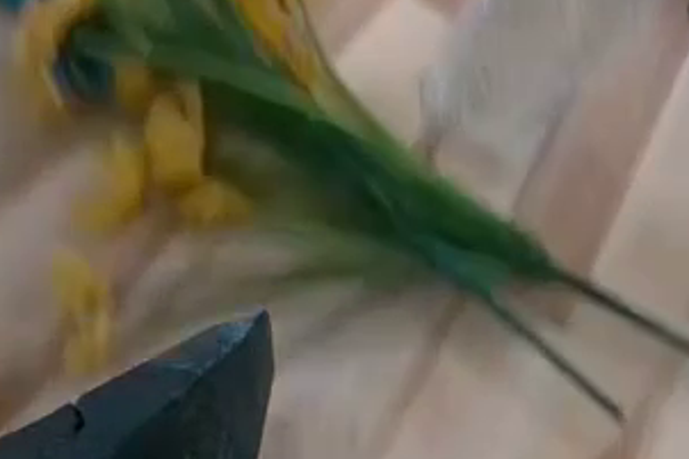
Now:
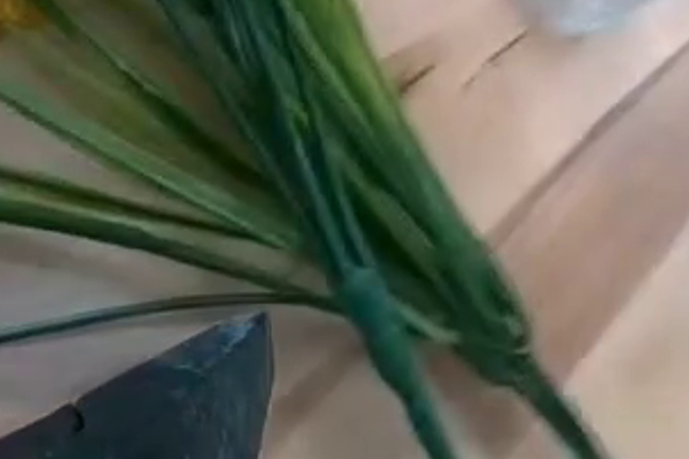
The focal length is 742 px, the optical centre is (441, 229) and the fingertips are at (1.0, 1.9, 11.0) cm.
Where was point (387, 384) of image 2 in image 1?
[484, 307]
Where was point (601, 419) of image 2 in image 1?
[616, 286]
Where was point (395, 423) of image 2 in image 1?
[496, 325]
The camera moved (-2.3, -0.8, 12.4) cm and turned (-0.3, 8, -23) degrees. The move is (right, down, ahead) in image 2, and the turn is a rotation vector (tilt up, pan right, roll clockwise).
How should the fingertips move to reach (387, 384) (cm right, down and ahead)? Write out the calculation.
In image 1: (484, 307)
Lens distortion: small
With the camera's turn undone = (484, 307) rotated by (0.3, -8, 23) degrees = (350, 294)
Disparity in y = 294 - 384 = -90 px
Pixels from centre = 294 - 229 = 65 px
Depth = (focal length * move down - pixels from centre * move ahead) / disparity = (742 * (-0.8) - 65 * 12.4) / (-90) = (-593.6 - 806) / (-90) = -1399.6 / (-90) = 15.6 cm
Right of the camera = (x - centre x) * depth / focal length = (387 - 441) * 15.6 / 742 = -1.1 cm
Down from the camera = (y - centre y) * depth / focal length = (384 - 229) * 15.6 / 742 = 3.3 cm
Offset = (right, down, depth) - fingertips = (-1.1, 3.3, 15.6) - (1.0, 1.9, 11.0) = (-2.1, 1.4, 4.6) cm
Between the fingers? no
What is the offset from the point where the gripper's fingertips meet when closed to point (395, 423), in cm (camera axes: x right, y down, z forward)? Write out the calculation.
In image 1: (496, 325)
Lens distortion: small
With the camera's turn undone = (496, 325) rotated by (0.3, -8, 23) degrees = (354, 315)
Disparity in y = 315 - 423 = -108 px
Pixels from centre = 315 - 229 = 86 px
Depth = (focal length * move down - pixels from centre * move ahead) / disparity = (742 * (-0.8) - 86 * 12.4) / (-108) = (-593.6 - 1066.4) / (-108) = -1660 / (-108) = 15.4 cm
Right of the camera = (x - centre x) * depth / focal length = (395 - 441) * 15.4 / 742 = -1.0 cm
Down from the camera = (y - centre y) * depth / focal length = (423 - 229) * 15.4 / 742 = 4.0 cm
Offset = (right, down, depth) - fingertips = (-1.0, 4.0, 15.4) - (1.0, 1.9, 11.0) = (-2.0, 2.1, 4.4) cm
Between the fingers? no
